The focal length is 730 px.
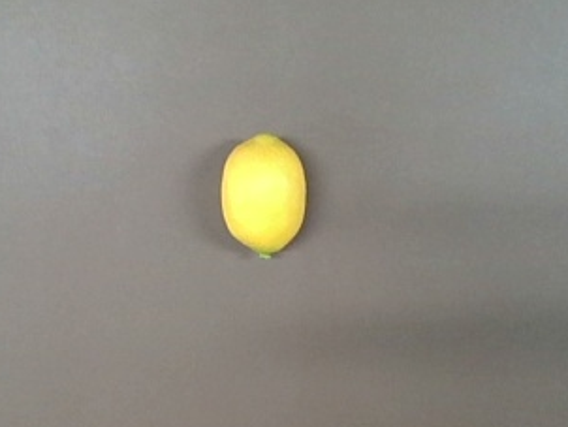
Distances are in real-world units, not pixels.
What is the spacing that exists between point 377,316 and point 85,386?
0.250 meters

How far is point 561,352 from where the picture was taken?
0.620m

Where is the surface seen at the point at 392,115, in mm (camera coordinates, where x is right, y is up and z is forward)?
(81, 74, 588)

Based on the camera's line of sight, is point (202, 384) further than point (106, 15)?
Yes

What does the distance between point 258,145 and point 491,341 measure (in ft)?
0.837

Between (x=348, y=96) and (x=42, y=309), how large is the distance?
0.298 m

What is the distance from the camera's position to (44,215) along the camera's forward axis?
57.3 cm

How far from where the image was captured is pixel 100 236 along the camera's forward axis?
57.8 cm

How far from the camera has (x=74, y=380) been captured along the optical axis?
0.588 meters

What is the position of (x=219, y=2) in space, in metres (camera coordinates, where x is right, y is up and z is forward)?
(-0.051, 0.157, 0.568)

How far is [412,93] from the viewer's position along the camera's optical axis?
588 mm

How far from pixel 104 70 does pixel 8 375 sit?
0.863 feet

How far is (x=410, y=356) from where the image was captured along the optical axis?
0.610 metres

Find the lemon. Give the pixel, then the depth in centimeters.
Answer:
[264,194], 52.9 centimeters

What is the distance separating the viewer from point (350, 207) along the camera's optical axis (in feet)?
1.945

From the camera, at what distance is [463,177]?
0.598 meters

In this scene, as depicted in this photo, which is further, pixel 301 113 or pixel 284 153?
pixel 301 113
